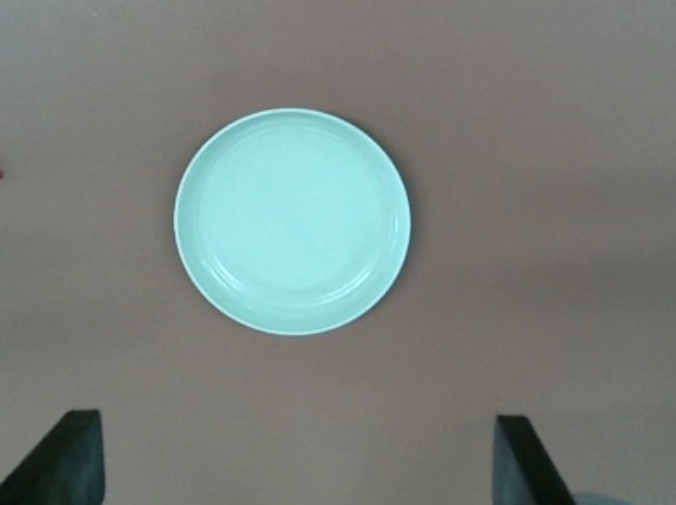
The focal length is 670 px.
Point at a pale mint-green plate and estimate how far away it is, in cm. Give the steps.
Pixel: (293, 201)
Endpoints: (174, 221), (410, 221)
Size in the image = 410 - 174 = 236 px
True size ≈ 19.9 cm
Distance from the camera = focal length * true size / size in the image = 670 * 19.9 / 236 = 56.5 cm
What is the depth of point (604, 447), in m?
0.625
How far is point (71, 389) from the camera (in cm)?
62.0
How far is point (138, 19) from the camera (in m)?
0.550
